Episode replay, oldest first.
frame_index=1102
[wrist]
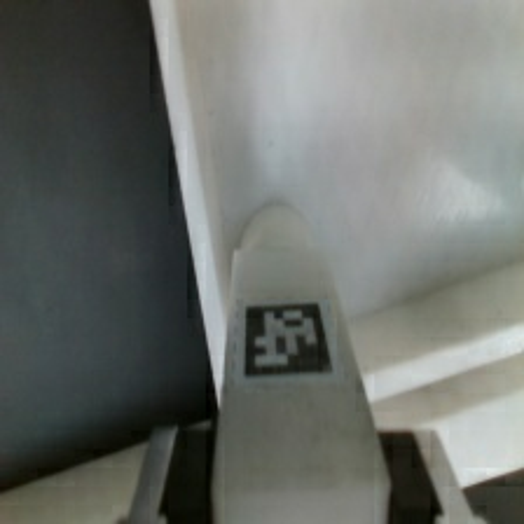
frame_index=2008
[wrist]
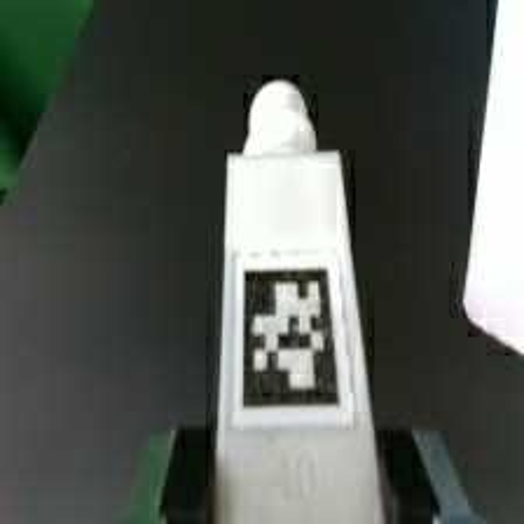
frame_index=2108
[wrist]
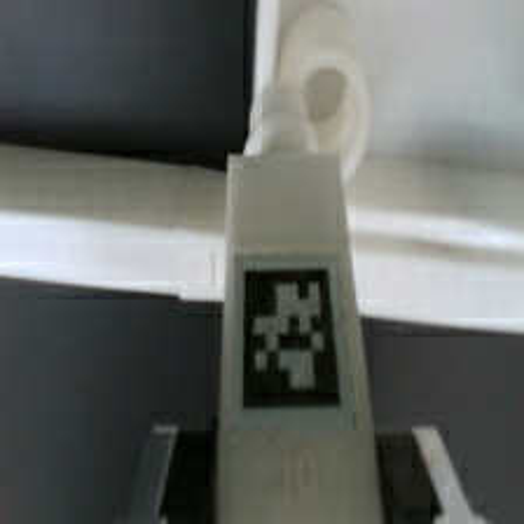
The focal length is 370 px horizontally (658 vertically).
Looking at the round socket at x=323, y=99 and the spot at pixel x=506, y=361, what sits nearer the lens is the round socket at x=323, y=99.
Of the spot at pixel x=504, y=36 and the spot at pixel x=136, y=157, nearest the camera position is the spot at pixel x=504, y=36.
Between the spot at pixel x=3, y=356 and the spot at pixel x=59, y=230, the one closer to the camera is the spot at pixel x=59, y=230.
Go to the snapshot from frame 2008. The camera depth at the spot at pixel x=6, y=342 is 19.0 cm.
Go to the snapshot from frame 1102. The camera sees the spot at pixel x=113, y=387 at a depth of 16.0 cm.
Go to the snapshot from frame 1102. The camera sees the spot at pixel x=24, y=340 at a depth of 15.5 cm.
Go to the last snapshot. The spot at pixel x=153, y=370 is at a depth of 22.7 cm.
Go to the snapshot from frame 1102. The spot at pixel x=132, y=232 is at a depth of 14.6 cm.
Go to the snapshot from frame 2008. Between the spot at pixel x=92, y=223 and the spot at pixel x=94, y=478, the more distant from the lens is the spot at pixel x=92, y=223.
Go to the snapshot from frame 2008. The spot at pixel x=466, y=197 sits 19.7 cm from the camera.
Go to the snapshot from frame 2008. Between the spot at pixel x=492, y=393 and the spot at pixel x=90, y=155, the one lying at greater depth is the spot at pixel x=90, y=155.
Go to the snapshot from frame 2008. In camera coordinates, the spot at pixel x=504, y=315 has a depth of 18.1 cm.
